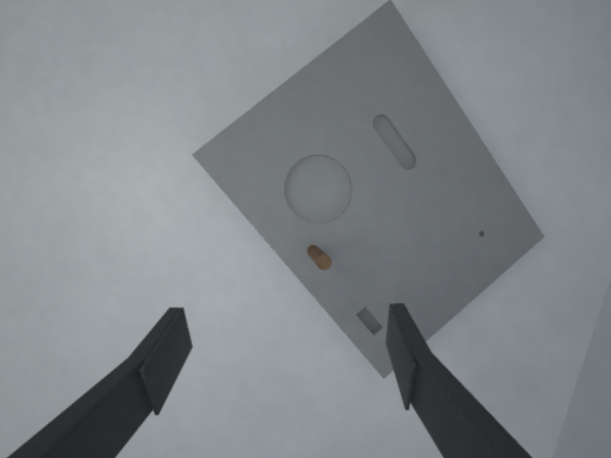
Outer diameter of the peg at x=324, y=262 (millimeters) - 8mm
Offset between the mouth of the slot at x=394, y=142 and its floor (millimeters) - 4mm
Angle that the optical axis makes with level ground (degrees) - 82°
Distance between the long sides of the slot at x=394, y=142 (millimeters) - 12mm
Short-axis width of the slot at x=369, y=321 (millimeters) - 9mm
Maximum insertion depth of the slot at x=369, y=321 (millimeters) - 7mm
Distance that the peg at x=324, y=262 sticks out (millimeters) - 42mm
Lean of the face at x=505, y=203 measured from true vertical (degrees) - 90°
